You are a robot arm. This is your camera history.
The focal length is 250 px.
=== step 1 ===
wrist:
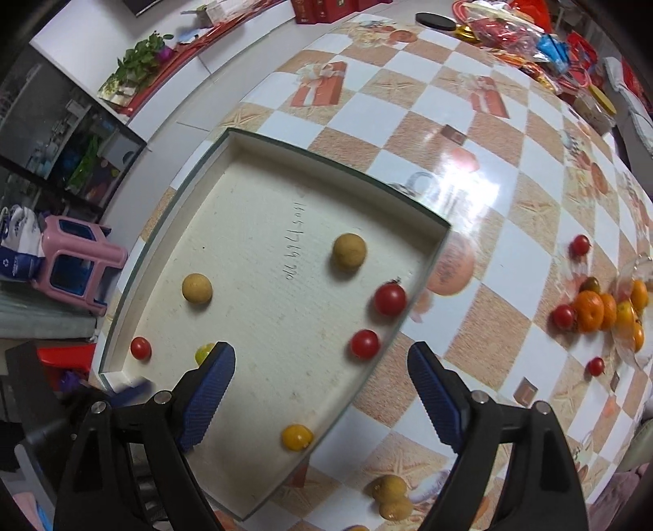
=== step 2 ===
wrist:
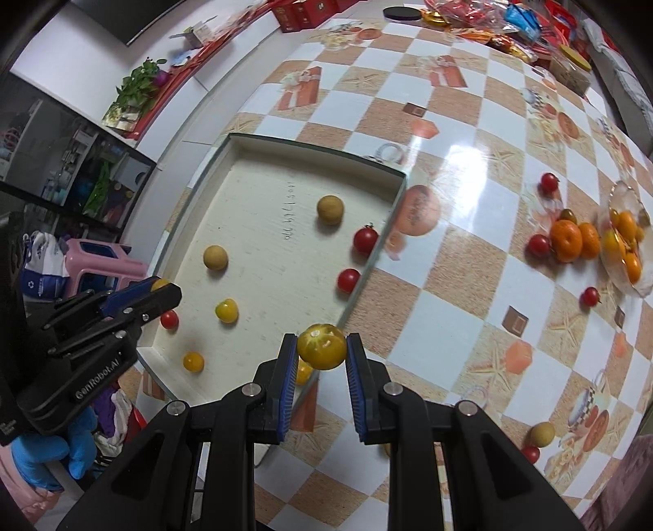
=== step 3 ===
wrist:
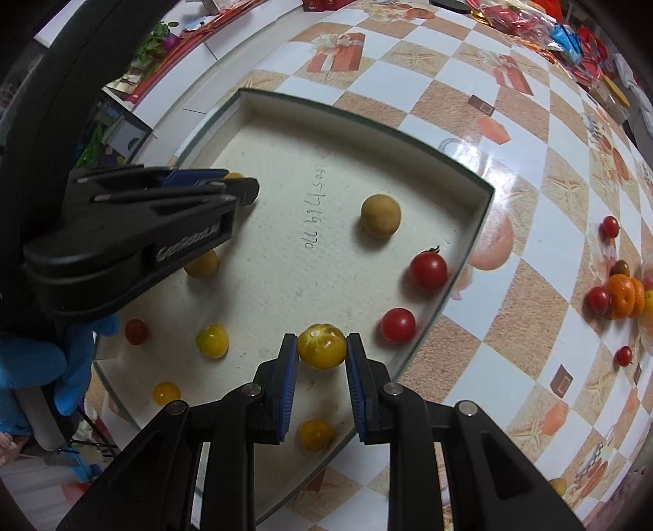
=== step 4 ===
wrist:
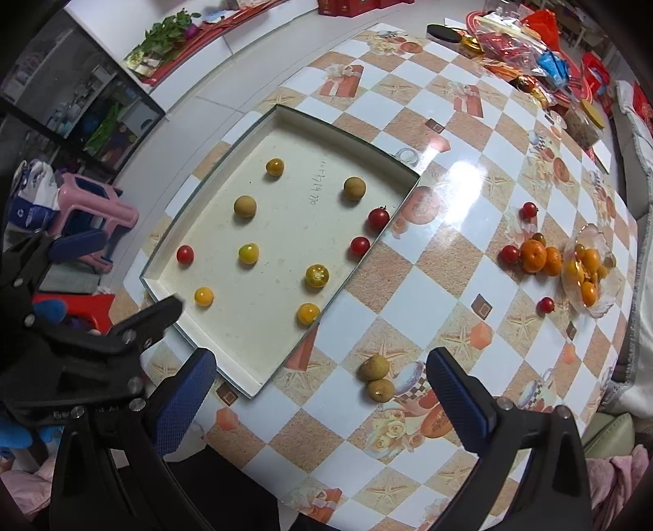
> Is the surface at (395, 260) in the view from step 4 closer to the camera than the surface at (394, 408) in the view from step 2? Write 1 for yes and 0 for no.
0
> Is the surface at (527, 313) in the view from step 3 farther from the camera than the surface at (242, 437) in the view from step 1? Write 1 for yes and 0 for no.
0
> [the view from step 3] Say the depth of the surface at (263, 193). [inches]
6.8
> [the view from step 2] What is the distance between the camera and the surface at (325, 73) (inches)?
10.6
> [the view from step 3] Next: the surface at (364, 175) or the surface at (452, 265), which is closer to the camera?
surface at (452, 265)
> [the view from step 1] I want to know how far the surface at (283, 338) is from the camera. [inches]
7.2
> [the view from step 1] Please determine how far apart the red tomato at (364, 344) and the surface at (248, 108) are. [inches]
10.8
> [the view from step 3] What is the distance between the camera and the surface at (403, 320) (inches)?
5.1
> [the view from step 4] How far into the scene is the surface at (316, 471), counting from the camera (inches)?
9.3
